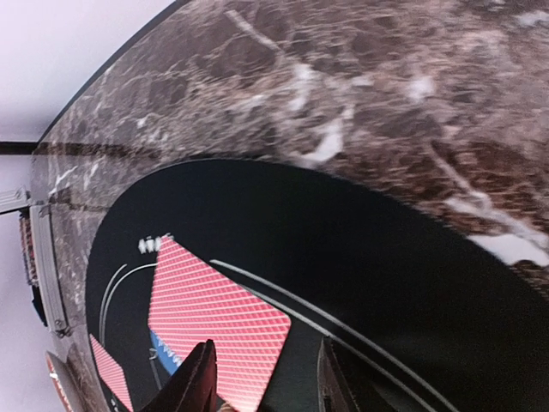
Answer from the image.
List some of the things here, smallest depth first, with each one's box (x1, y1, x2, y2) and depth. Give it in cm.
1. black oval mat: [86, 160, 549, 412]; 7.4 cm
2. red striped card: [148, 237, 291, 412]; 14.1 cm
3. red striped card: [90, 334, 133, 412]; 25.3 cm

